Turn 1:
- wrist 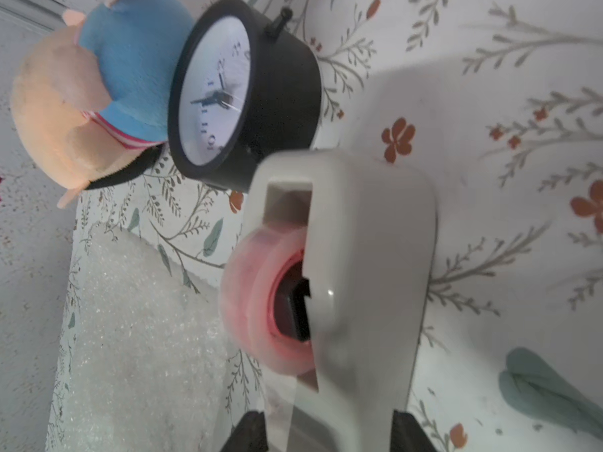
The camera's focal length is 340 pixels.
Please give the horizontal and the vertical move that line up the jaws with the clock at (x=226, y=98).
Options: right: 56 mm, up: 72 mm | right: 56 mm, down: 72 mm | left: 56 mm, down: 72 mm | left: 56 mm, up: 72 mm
left: 56 mm, up: 72 mm
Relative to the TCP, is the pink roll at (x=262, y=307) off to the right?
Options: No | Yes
No
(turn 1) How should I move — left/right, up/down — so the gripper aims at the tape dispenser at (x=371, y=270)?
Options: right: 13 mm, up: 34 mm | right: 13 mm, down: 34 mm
right: 13 mm, up: 34 mm
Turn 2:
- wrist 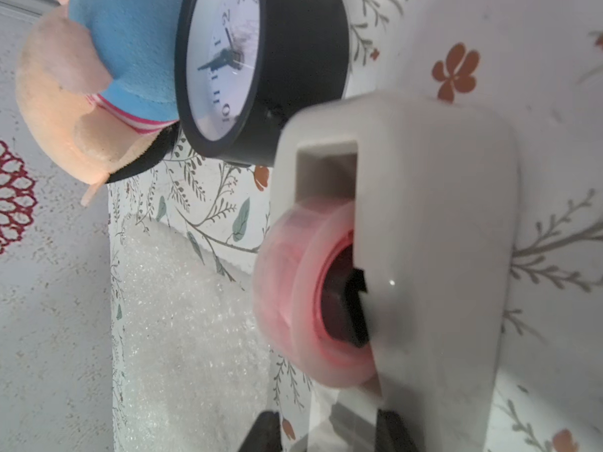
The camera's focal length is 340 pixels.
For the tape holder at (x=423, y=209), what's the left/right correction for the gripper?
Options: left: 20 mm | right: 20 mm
right: 20 mm
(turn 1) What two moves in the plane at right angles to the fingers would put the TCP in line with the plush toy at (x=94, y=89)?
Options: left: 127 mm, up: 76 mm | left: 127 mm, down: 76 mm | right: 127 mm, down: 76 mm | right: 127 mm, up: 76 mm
left: 127 mm, up: 76 mm
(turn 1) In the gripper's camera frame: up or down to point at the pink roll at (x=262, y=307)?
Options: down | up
up
